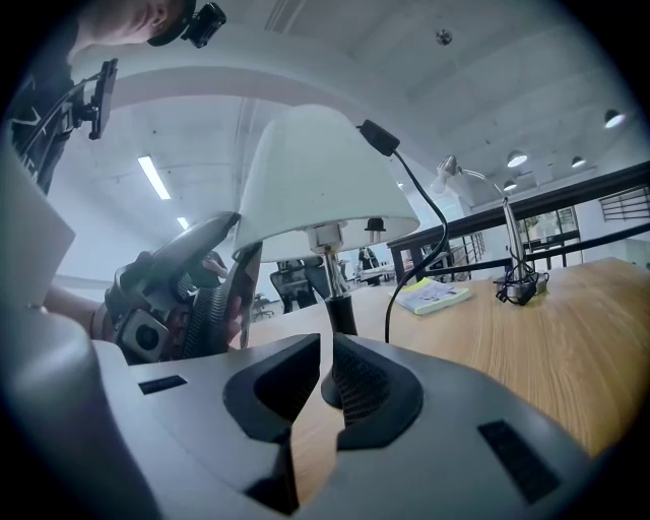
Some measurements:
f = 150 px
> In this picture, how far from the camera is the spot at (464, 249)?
2.356 m
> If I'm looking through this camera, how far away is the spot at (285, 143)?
0.113 m
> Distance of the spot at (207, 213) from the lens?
4.006 m
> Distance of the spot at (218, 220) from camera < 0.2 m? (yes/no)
yes
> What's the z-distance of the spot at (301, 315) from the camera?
0.627 m
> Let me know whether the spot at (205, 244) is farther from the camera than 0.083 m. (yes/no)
yes
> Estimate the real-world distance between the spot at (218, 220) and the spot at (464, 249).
3.557 m
